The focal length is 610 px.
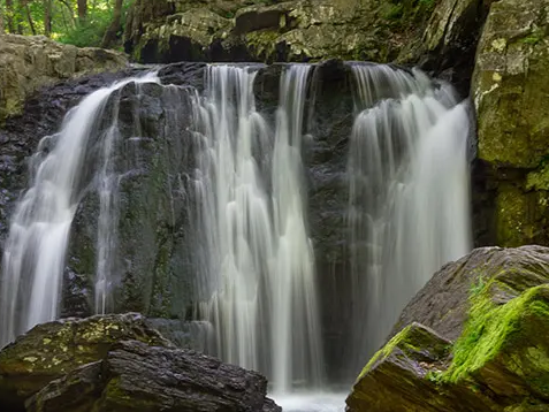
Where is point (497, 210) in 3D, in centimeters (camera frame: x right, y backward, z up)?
(355, -999, -7)

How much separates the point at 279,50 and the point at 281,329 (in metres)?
7.30

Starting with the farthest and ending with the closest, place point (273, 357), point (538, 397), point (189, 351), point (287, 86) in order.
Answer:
point (287, 86), point (273, 357), point (189, 351), point (538, 397)

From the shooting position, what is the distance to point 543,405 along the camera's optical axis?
3282 millimetres

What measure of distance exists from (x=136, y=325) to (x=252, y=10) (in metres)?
10.3

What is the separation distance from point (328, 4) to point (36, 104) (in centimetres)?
710

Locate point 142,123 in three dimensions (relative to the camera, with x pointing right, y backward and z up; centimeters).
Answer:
(-231, -1055, 143)

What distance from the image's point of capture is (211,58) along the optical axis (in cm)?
1514

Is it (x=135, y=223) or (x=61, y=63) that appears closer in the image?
(x=135, y=223)

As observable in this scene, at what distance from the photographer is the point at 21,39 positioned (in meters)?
13.3

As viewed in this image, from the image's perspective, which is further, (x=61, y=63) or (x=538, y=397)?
(x=61, y=63)

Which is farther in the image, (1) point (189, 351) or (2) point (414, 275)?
(2) point (414, 275)

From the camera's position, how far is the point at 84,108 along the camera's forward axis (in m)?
11.5

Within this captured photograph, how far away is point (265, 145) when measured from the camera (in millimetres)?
11013

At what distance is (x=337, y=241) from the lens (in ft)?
33.7

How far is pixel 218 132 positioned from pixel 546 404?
332 inches

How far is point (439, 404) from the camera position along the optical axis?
3773 mm

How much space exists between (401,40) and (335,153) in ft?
13.8

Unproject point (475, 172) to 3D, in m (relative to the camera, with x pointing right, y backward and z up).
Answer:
(3.23, -10.10, 0.54)

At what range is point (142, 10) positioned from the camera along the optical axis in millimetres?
16842

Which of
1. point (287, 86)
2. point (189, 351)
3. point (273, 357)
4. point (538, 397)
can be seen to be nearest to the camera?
point (538, 397)

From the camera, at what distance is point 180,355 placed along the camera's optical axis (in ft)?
20.4

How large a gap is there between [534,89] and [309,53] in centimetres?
560
